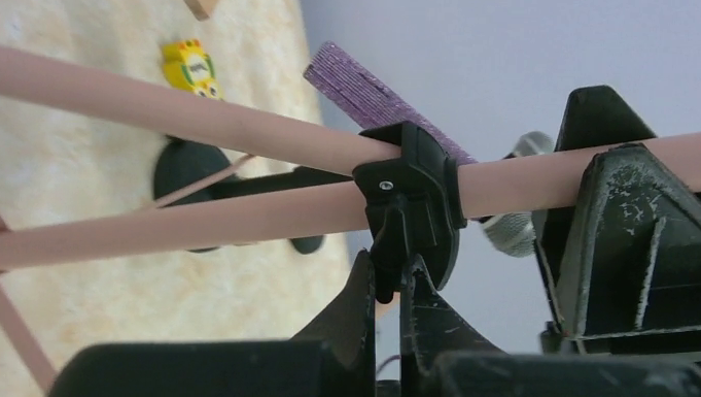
From the camera, point x=310, y=277 is more distant than point x=201, y=89 by 207 mm.
The distance from the camera to point x=295, y=31 is 724 mm.
Measured from the camera, point x=142, y=107 is 145 mm away.
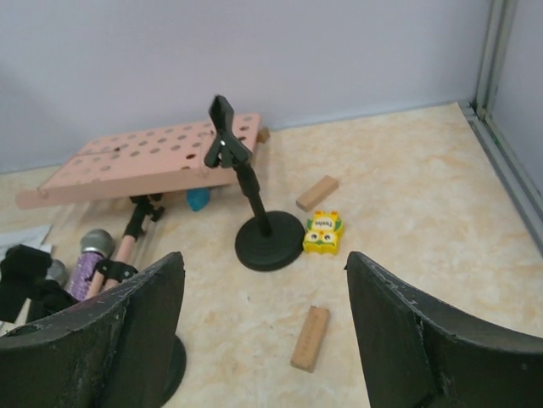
From the camera, point x=19, y=67 is more distant than point x=491, y=54 by 107 mm.
The distance from the camera to point x=241, y=285 is 525 mm.
Measured from the camera, point x=254, y=188 is 480 mm away.
